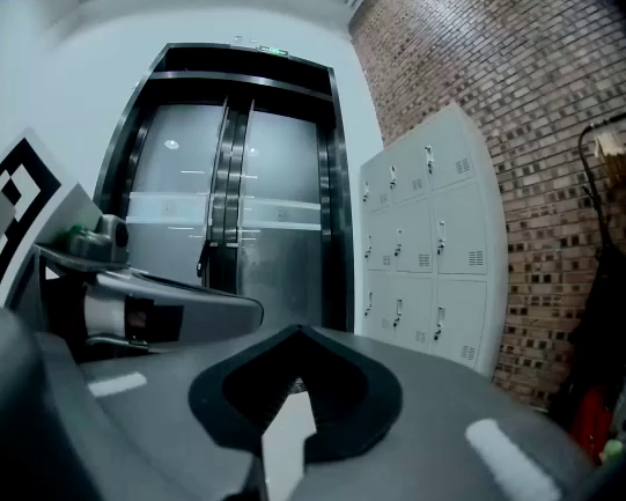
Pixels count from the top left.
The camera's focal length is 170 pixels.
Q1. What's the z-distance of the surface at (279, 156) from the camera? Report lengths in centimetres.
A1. 140.3 cm.

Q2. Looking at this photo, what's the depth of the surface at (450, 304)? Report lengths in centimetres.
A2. 73.3 cm.

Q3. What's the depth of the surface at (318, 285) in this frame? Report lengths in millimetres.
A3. 1462 mm.

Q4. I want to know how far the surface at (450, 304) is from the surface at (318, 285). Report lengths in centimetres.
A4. 96.7 cm.

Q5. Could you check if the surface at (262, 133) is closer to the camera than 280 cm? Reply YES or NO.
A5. YES.

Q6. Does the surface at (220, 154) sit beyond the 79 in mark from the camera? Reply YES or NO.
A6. NO.

